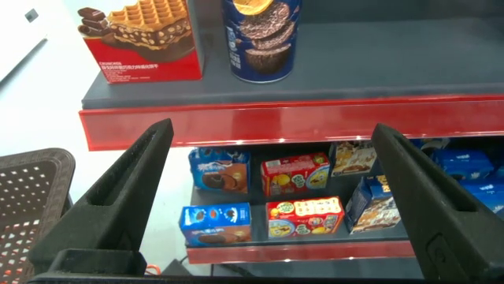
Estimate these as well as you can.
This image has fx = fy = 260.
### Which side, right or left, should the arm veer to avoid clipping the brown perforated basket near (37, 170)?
right

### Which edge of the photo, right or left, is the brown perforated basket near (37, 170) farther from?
right

